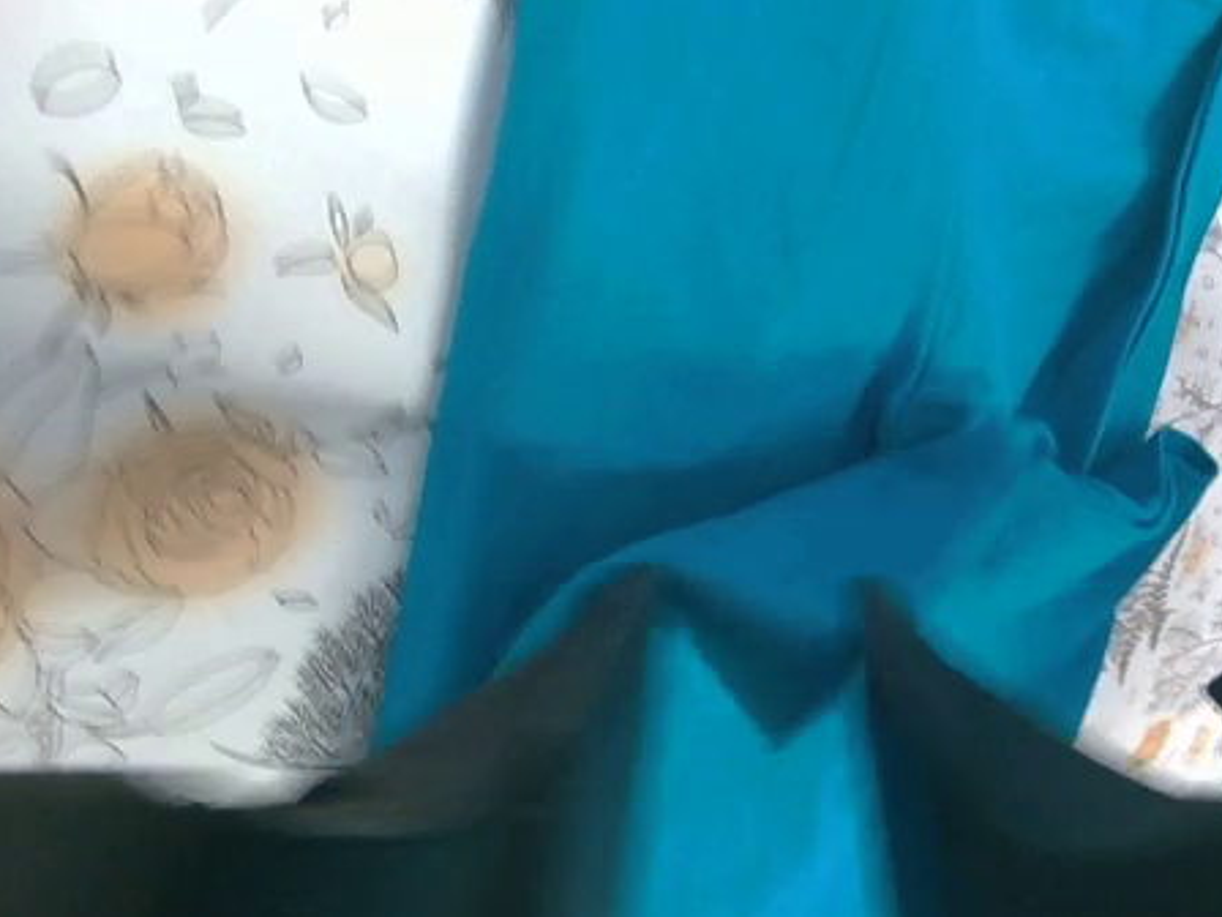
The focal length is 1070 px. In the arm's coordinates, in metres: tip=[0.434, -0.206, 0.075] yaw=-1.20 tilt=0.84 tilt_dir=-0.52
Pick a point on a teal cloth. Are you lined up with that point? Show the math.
Teal cloth: pixel (896, 85)
Going straight down, the gripper lands at: (562, 485)
Error right in the image ≈ 0.065 m
Error up in the image ≈ 0.064 m
Image right, in the arm's axes = (cos(yaw), sin(yaw)) = (cos(-1.20), sin(-1.20)) = (0.362, -0.932)
Image up, in the arm's axes = (-sin(yaw), cos(yaw)) = (0.932, 0.362)
Move = error right × image right + error up × image up = 0.065 × (0.362, -0.932) + 0.064 × (0.932, 0.362) = (0.083, -0.037) m
Target = tip + move = (0.434, -0.206) + (0.083, -0.037) = (0.517, -0.243) m
Distance to move = √(0.083² + (-0.037)²) = 0.091 m
Lined up (within 0.02 m)? 0.091 ≥ 0.02, so no
